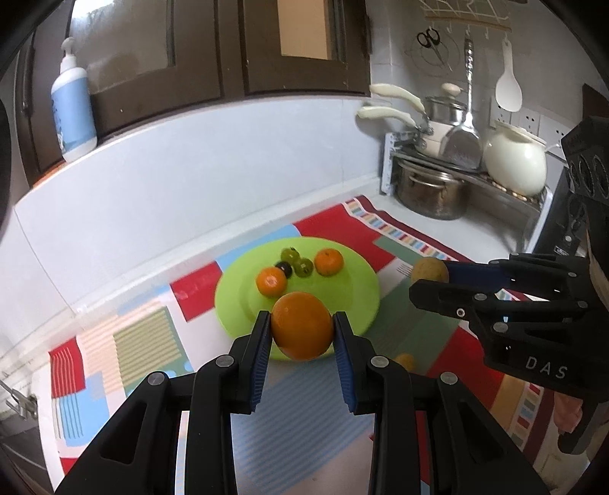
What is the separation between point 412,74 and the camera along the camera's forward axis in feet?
1.387

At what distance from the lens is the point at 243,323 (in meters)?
0.268

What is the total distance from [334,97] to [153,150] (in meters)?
0.342

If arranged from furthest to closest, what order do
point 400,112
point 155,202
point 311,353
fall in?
point 400,112, point 155,202, point 311,353

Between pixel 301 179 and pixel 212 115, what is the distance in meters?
0.205

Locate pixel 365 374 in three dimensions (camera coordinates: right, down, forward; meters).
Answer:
(0.022, 0.040, 0.071)

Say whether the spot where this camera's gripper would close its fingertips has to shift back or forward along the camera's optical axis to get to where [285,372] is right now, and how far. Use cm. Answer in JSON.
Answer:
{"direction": "forward", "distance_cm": 10.1}

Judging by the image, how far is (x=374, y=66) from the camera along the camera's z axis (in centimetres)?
42.9

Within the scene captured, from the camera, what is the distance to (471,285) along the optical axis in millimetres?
125

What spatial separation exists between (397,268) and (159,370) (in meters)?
0.370

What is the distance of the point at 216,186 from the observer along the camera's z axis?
323 millimetres

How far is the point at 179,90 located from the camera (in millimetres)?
256

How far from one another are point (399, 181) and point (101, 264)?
625 mm

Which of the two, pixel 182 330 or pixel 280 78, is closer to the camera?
pixel 182 330

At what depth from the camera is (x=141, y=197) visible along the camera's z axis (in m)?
0.254

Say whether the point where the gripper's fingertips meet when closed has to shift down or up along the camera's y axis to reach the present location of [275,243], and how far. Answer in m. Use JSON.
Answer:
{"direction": "up", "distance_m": 0.059}

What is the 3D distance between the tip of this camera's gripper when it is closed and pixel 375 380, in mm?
66

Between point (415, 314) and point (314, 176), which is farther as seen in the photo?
point (314, 176)

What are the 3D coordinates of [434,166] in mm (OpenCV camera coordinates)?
(279, -192, 408)

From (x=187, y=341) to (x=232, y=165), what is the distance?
258mm

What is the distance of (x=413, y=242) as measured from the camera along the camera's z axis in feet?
1.317

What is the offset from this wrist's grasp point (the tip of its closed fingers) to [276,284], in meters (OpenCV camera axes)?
(-0.032, -0.002, 0.165)

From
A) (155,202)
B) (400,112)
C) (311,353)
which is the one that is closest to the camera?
(311,353)

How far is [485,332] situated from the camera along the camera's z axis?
2.97 inches

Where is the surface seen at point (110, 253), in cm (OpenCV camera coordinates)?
(-27.6, -0.7, 25.3)

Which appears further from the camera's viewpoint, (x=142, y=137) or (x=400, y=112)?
(x=400, y=112)
